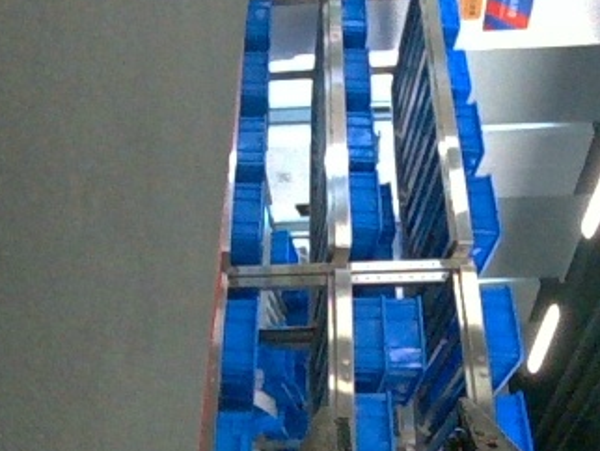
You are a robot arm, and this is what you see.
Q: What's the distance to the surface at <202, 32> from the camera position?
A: Depth: 82.6 cm.
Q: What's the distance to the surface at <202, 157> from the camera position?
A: Depth: 82.3 cm.
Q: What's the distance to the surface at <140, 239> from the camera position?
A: Depth: 57.7 cm.
